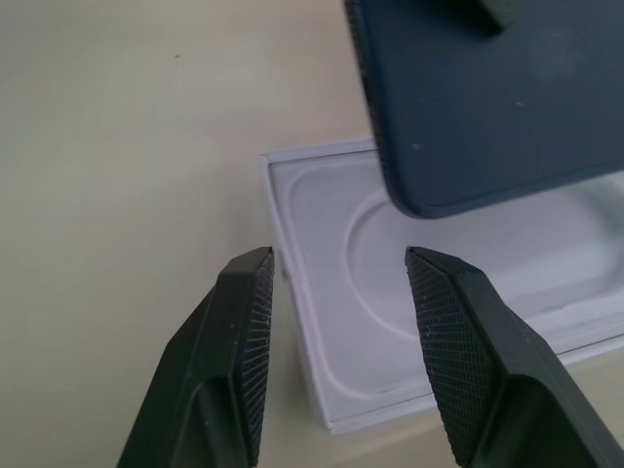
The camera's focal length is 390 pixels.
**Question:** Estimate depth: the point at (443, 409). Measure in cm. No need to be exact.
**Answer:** Estimated at 8 cm.

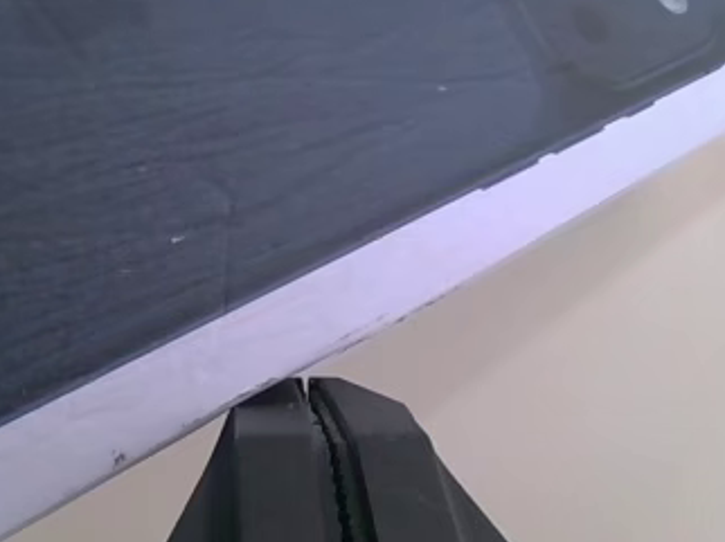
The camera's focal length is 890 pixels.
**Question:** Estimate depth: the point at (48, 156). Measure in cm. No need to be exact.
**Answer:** Estimated at 9 cm.

